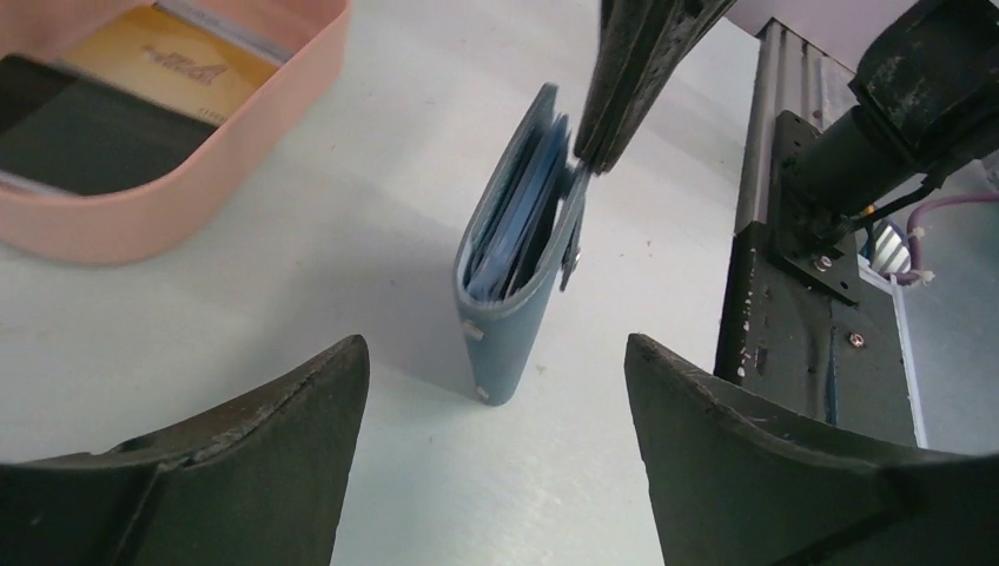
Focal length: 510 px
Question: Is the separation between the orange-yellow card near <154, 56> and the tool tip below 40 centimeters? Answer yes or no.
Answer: Yes

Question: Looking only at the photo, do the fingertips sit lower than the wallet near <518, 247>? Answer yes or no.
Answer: Yes

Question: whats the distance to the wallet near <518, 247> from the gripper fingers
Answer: 1.3 inches

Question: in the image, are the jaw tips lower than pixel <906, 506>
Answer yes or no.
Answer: No

